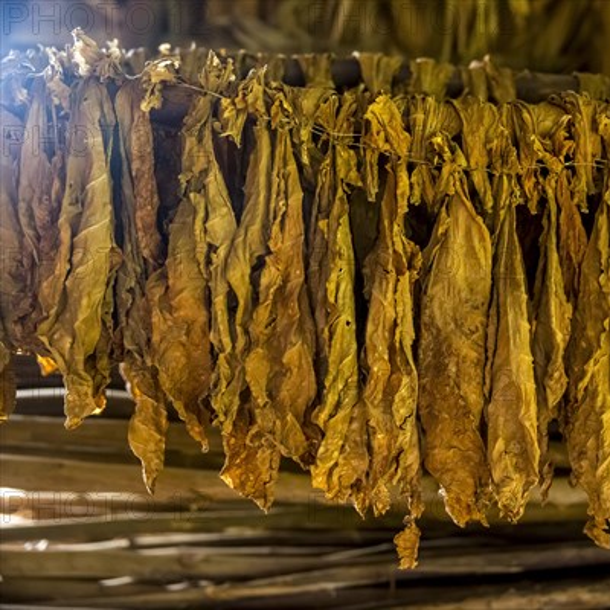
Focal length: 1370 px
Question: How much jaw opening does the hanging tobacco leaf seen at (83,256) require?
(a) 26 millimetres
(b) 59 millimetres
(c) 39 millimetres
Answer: (b)

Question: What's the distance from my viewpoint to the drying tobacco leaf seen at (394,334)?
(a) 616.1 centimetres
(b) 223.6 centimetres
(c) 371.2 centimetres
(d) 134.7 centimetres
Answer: (d)

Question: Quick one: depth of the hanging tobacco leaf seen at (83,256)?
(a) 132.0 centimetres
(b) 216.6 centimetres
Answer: (a)

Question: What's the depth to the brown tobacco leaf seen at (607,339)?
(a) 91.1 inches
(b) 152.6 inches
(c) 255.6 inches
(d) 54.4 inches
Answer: (d)

